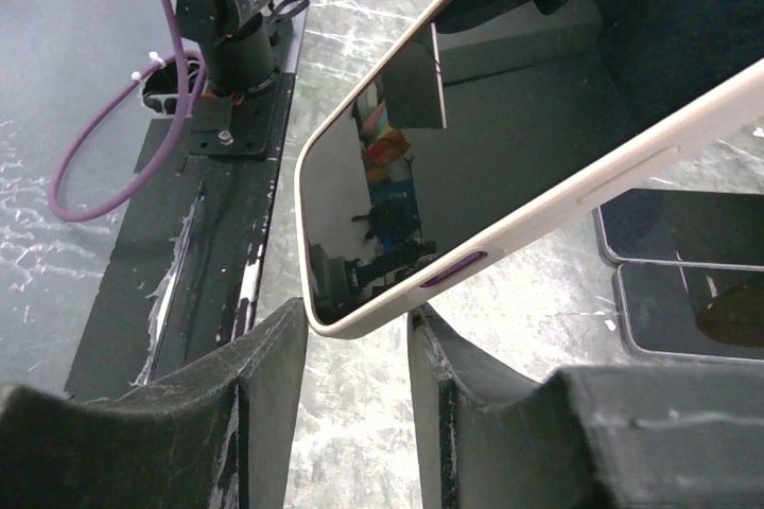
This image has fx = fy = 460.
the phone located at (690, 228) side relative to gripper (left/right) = right
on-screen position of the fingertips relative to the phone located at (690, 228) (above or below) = below
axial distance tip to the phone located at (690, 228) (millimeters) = 162
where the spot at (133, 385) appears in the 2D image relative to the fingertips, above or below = below
